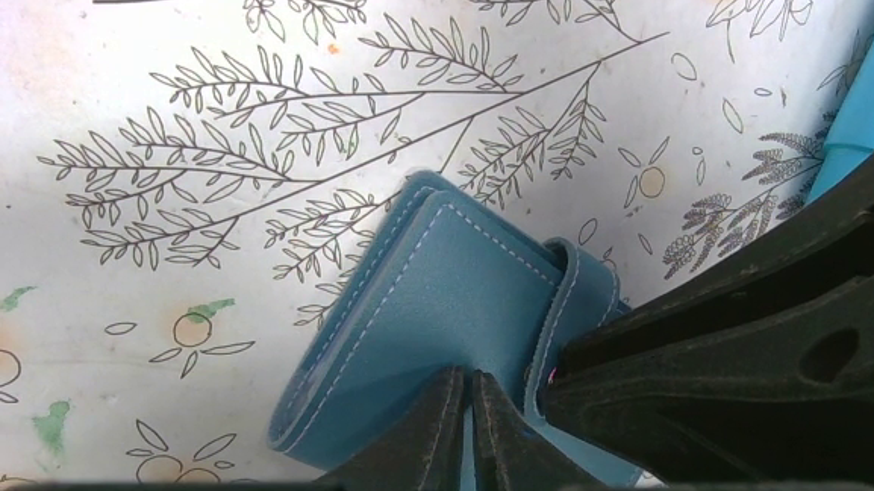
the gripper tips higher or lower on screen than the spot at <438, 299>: lower
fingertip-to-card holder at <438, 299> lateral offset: 0.7 cm to the left
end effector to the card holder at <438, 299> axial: 1.1 cm
